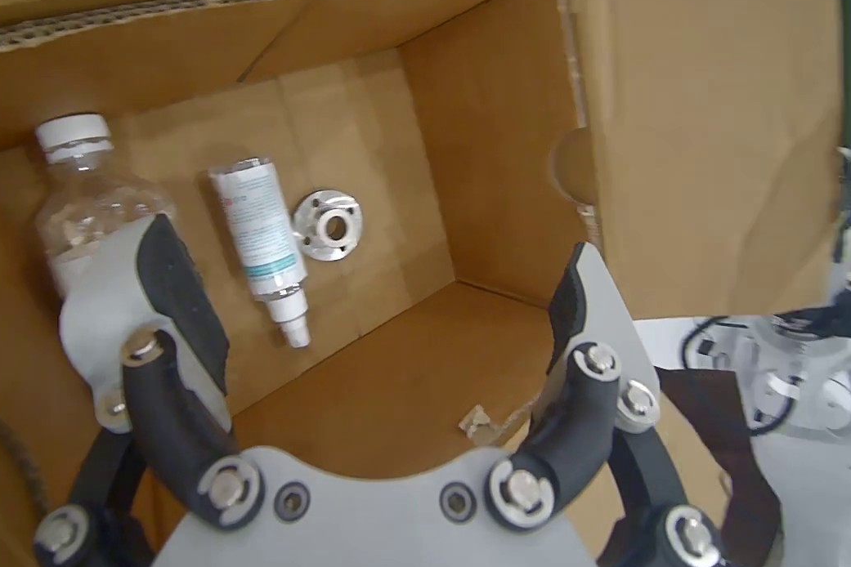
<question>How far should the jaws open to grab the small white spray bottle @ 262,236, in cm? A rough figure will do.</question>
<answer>About 4 cm</answer>
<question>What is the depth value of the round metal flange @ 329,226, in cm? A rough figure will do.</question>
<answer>About 31 cm</answer>
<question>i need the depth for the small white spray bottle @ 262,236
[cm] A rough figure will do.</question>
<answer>About 26 cm</answer>
